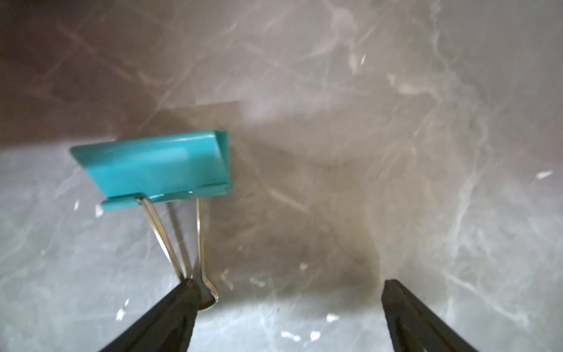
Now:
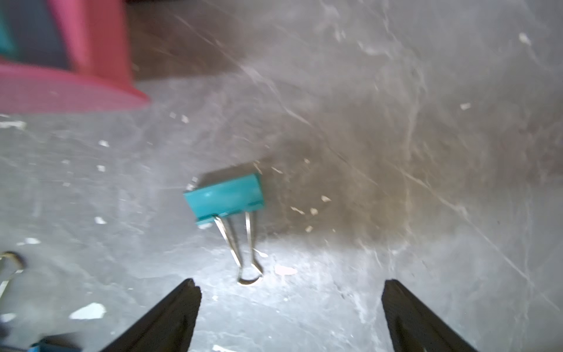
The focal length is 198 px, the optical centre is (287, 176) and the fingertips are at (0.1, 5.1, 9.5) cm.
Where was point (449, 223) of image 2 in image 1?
[505, 336]
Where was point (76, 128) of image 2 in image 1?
out of view
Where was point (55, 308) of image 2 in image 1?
out of view
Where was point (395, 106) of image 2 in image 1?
[440, 178]
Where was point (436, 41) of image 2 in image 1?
[511, 72]
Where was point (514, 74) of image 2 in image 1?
out of view
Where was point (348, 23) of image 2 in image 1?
[372, 39]
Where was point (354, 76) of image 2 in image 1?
[379, 133]
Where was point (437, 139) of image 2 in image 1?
[499, 225]
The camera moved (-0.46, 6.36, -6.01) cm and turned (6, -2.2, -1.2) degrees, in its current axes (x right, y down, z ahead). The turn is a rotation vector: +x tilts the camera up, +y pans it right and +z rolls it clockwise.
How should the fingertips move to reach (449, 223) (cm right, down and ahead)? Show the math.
Same point in image 1: (505, 336)
Lens distortion: small
Corrected for the turn = (505, 336) rotated by (-6, 2.2, 1.2) degrees = (543, 388)
Parallax in y = 388 - 223 = 165 px
Pixels from centre = 388 - 176 = 212 px
Depth = (focal length × move down - pixels from centre × move ahead) / parallax = (198 × 6.36 - 212 × (-6.01)) / 165 = (1259.28 - (-1274.12)) / 165 = 2533.4 / 165 = 15.4 cm
Right of the camera ≈ 12.6 cm
Down from the camera ≈ 3.4 cm
From the fingertips = (right, down, depth) - fingertips = (12.6, 3.4, 15.4) - (0.1, 5.1, 9.5) = (12.5, -1.7, 5.9) cm
Between the fingers? no
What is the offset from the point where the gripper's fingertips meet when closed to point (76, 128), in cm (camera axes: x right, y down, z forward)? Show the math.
Same point in image 1: out of view, so can't triangulate
Depth by eye ≈ 15.1 cm
Right of the camera ≈ -16.1 cm
Down from the camera ≈ -3.4 cm
From the fingertips = (right, down, depth) - fingertips = (-16.1, -3.4, 15.1) - (0.1, 5.1, 9.5) = (-16.2, -8.5, 5.6) cm
Between the fingers? no
